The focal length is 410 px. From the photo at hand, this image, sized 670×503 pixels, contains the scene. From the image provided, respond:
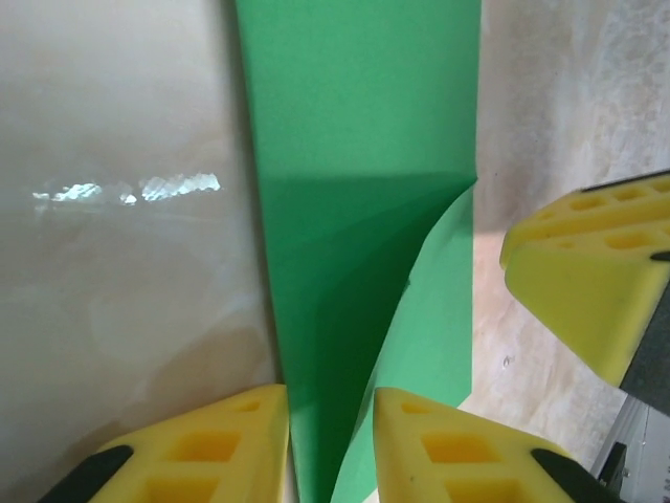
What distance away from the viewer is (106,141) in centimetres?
6.3

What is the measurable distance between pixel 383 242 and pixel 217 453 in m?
0.066

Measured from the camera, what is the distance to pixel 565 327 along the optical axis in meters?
0.100

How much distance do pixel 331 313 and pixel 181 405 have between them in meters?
0.040

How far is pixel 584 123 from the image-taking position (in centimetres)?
22.6

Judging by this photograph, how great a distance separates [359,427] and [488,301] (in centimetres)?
8.8

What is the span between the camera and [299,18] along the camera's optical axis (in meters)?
0.083

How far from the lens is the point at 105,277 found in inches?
2.62

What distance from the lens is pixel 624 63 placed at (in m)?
0.263

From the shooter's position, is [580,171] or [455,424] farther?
[580,171]

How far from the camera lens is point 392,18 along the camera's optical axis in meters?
0.103

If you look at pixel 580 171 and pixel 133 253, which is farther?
pixel 580 171

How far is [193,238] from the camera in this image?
7.6 centimetres

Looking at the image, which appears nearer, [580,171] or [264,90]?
[264,90]

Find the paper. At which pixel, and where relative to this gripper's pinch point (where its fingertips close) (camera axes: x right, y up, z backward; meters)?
(355, 157), offset (0.006, 0.058, -0.006)

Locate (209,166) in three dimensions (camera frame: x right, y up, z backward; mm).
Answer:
(-22, 16, -76)

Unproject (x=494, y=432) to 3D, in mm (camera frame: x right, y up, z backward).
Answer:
(28, -30, -69)

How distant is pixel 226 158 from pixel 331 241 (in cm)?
3.2
